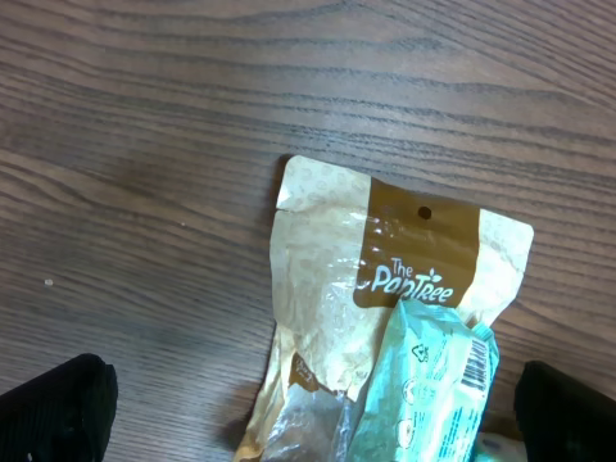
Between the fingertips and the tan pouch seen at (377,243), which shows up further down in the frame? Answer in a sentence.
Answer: The fingertips are further down in the frame.
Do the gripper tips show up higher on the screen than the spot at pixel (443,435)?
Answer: Yes.
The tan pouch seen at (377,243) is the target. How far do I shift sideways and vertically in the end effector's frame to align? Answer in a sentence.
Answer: The sideways and vertical offset from the gripper's axis to the tan pouch seen at (377,243) is 3.2 centimetres to the right and 2.1 centimetres down.
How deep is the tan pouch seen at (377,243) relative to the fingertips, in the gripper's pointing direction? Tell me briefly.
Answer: Approx. 10.8 centimetres.
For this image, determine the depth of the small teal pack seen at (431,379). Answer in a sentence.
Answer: The depth is 20.0 centimetres.
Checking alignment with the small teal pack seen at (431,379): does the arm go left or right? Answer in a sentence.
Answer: I'd say right.
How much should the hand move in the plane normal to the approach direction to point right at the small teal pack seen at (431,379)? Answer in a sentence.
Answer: It's 5.8 centimetres to the right and 7.9 centimetres down.
